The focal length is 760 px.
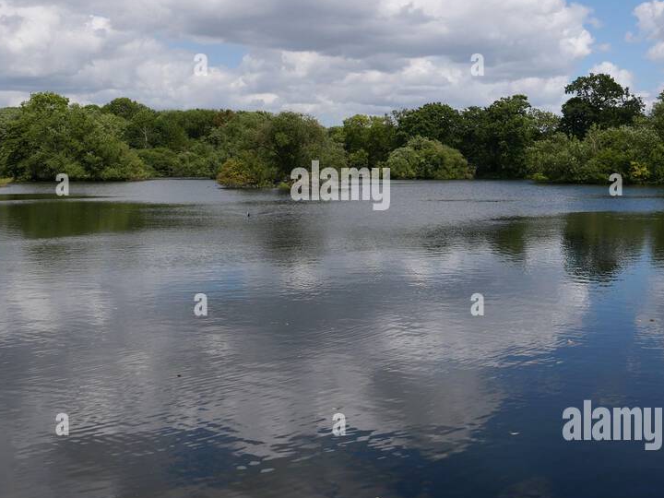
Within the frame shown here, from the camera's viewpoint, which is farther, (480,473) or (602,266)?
(602,266)

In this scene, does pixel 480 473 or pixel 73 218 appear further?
pixel 73 218

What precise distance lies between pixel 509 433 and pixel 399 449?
178 centimetres

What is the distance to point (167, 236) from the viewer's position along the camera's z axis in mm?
38874

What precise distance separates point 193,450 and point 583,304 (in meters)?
13.0

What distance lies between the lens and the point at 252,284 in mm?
24224

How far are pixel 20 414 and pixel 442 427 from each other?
673cm

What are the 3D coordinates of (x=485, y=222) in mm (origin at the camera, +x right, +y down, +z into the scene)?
(9491, -1630, 46777)

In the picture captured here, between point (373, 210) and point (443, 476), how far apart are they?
158 feet

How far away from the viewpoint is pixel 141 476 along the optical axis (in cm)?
1010

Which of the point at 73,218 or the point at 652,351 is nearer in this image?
the point at 652,351

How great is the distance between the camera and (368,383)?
13.9 meters

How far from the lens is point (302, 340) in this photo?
16.9m

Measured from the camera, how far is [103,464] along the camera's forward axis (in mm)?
10444

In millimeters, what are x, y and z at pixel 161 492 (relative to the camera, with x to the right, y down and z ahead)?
(-2125, 3036, 9607)

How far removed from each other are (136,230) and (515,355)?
3076 centimetres

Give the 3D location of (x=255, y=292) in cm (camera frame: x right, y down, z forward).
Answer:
(-227, 130, 2277)

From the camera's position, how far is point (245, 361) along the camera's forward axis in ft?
50.3

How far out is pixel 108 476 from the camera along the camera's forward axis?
33.0ft

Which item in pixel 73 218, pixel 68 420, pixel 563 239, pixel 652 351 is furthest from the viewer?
pixel 73 218

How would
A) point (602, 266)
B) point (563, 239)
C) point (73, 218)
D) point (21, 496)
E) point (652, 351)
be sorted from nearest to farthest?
point (21, 496) → point (652, 351) → point (602, 266) → point (563, 239) → point (73, 218)

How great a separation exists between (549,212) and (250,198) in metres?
30.8

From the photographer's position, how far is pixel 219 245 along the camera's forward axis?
34.6 metres
